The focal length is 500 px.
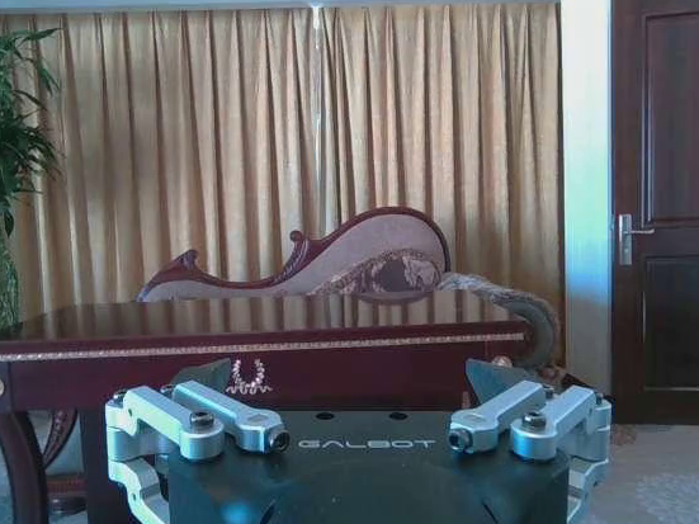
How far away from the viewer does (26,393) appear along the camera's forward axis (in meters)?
1.018

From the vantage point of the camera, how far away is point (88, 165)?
3.022 metres

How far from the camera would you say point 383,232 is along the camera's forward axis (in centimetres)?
262.4

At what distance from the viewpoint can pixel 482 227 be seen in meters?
3.298

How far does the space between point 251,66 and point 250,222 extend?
0.978 m

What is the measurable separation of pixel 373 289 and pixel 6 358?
5.264ft

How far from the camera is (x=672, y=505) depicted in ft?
5.743

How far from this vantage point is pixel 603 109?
245.1 centimetres

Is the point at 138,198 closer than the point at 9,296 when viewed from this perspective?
No

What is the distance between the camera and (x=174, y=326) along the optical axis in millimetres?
1106

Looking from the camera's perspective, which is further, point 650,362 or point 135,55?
point 135,55

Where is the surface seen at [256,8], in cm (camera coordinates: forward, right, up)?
(302.0, -57.4, 157.6)

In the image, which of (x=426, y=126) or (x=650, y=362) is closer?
(x=650, y=362)

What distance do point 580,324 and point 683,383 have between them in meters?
0.546

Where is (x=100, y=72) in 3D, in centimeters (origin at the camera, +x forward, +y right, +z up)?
(298.1, -154.4, 117.7)

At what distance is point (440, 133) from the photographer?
3.219 metres

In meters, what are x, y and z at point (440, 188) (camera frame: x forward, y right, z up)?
(3.247, 0.590, 0.479)

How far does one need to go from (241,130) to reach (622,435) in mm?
2607

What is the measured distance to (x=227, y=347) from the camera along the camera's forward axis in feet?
3.387

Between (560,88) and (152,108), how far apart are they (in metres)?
2.603

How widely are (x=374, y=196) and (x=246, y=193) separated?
82.6cm
